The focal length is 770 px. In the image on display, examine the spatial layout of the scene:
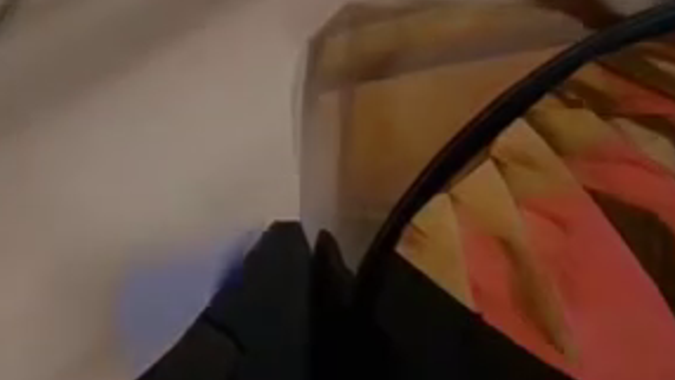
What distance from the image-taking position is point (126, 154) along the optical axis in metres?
0.402

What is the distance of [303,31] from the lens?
0.478 m

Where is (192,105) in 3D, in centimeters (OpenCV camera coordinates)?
(-8.3, -4.8, 42.8)

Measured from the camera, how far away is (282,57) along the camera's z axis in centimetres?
46.6

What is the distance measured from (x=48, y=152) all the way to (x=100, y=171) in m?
0.029

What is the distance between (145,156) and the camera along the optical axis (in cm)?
40.8

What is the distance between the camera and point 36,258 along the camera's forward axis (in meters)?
0.370

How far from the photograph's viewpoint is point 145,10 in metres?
0.416

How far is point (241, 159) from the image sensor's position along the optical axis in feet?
1.454

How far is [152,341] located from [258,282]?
33.7 centimetres

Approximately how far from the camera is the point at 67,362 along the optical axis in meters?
0.375

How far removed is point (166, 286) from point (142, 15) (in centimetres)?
15.1

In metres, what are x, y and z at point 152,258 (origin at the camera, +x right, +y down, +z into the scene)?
(-0.100, 0.037, 0.406)

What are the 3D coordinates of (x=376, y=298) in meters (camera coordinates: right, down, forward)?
(0.004, 0.011, 0.082)

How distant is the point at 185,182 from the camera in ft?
1.382
